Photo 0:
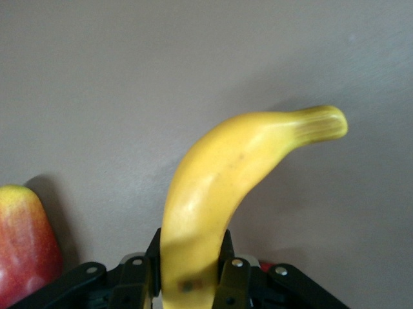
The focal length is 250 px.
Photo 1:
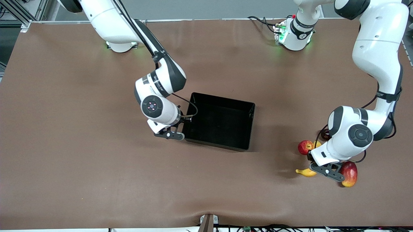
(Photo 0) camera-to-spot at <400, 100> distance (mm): 194
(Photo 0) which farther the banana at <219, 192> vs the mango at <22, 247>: mango
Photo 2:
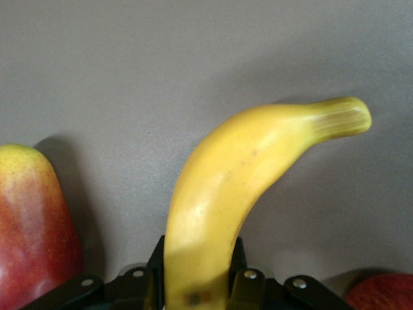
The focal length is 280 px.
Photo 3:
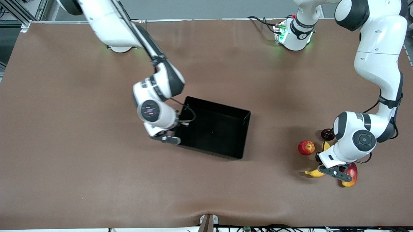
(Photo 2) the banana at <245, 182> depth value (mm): 118
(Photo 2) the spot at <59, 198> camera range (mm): 175
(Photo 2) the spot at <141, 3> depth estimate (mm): 172
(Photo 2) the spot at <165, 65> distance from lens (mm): 173
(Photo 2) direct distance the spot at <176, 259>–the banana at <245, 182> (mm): 44
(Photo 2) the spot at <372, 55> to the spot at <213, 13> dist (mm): 91
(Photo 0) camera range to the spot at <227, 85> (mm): 211
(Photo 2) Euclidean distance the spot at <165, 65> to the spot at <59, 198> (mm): 104
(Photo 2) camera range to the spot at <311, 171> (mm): 160
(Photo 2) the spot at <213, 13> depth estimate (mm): 164
